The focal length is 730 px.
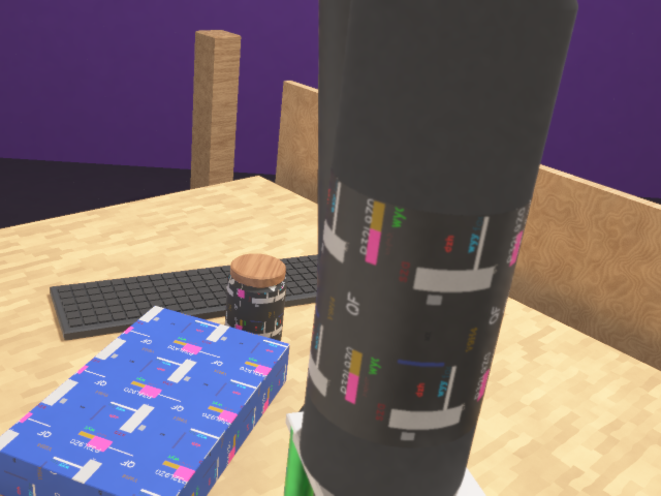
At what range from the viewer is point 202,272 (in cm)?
111.7

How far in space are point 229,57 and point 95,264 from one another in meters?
1.200

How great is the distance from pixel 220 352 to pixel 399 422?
0.553 metres

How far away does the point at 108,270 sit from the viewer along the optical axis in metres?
1.124

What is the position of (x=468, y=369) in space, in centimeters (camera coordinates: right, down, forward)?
(6.1, 5.3, 32.5)

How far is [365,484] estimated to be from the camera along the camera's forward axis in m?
0.346

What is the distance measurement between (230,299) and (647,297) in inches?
24.05

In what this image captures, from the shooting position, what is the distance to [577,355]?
105.2 centimetres

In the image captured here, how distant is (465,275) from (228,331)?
635mm

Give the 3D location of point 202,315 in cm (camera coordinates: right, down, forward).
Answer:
(-17.9, 9.5, 101.8)

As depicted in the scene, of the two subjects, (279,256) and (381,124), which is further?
(279,256)

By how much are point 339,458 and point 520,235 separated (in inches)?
5.28

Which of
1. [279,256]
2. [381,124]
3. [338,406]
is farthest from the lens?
[279,256]

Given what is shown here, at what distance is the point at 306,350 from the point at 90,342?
28.4 cm

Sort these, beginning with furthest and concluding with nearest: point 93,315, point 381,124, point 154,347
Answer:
1. point 93,315
2. point 154,347
3. point 381,124

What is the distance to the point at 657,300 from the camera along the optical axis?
3.557ft

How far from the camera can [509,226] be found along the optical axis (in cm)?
30.0

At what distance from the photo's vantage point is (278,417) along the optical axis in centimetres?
84.8

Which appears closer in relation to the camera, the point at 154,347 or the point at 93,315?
the point at 154,347

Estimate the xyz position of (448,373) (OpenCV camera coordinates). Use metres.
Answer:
(0.051, 0.054, 0.320)

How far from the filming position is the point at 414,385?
320mm

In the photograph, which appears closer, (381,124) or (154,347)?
(381,124)

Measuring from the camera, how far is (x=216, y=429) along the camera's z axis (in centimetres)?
73.2
